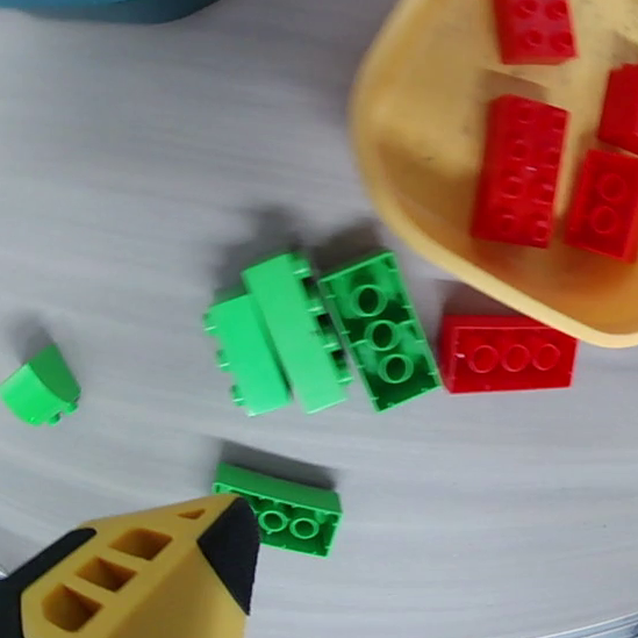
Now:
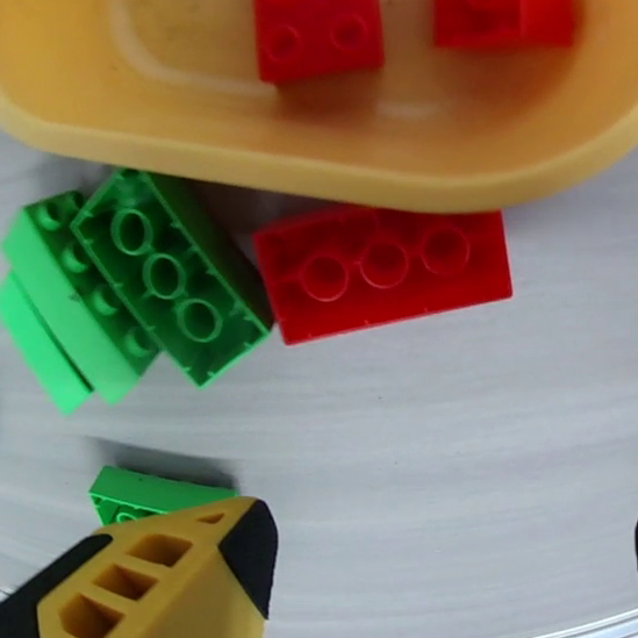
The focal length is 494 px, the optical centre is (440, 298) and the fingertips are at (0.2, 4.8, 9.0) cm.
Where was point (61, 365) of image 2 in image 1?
[272, 380]
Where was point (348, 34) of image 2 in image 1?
[537, 230]
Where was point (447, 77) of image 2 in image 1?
[560, 257]
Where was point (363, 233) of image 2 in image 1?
[510, 339]
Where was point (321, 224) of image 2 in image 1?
[491, 329]
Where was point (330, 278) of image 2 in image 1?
[485, 360]
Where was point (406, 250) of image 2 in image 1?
[528, 353]
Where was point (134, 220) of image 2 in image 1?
[371, 293]
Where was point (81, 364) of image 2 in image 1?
[296, 383]
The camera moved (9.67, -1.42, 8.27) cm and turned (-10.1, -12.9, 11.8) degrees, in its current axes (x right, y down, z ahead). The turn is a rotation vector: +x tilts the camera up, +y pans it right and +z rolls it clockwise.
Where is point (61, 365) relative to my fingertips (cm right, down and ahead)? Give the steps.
Same point in image 1: (272, 380)
Lens distortion: too large to triangulate
Estimated depth ≈ 11.1 cm
Right of the camera ≈ -11.5 cm
Down from the camera ≈ 2.0 cm
From the fingertips = (right, down, depth) − fingertips = (-11.5, 2.0, 11.1) − (0.2, 4.8, 9.0) = (-11.7, -2.8, 2.1) cm
Between the fingers? no
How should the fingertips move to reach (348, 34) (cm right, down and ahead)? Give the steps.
Same point in image 1: (537, 230)
Lens distortion: small
Corrected for the turn = (537, 230) rotated by (10.1, 12.9, -11.8) degrees = (639, 96)
Disparity in x = 639 − 348 = 291 px
Pixels from centre = 639 − 440 = 199 px
Depth = (focal length × move right − pixels from centre × move ahead) ÷ disparity = (494 × 9.67 − 199 × 8.27) ÷ 291 = (4776.98 − 1645.73) ÷ 291 = 3131.25 ÷ 291 = 10.8 cm
Right of the camera ≈ -2.3 cm
Down from the camera ≈ -6.6 cm
From the fingertips = (right, down, depth) − fingertips = (-2.3, -6.6, 10.8) − (0.2, 4.8, 9.0) = (-2.5, -11.4, 1.8) cm
Between the fingers? no
